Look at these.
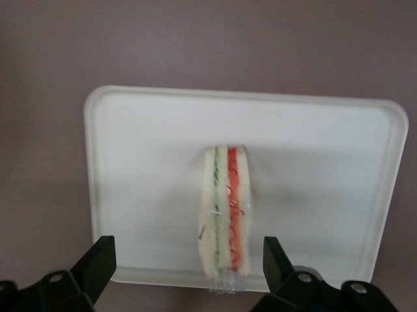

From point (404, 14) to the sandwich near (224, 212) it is 28.9 cm.
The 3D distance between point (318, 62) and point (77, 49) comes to 28.1 cm.
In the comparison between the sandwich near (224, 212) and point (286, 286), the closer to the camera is point (286, 286).
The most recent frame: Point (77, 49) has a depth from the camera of 29.4 cm.
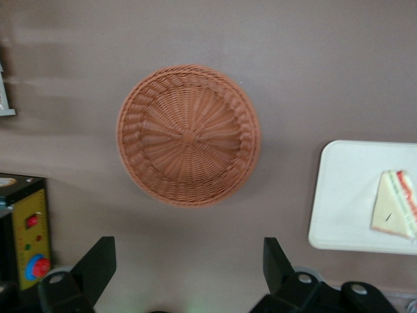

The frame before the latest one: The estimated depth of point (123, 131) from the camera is 31.3 cm.
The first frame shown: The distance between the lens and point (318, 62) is 28.8 cm.
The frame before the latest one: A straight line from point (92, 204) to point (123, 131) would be 11.0 cm long.
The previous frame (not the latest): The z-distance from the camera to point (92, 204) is 33.9 cm.
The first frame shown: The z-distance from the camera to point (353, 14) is 27.5 cm.
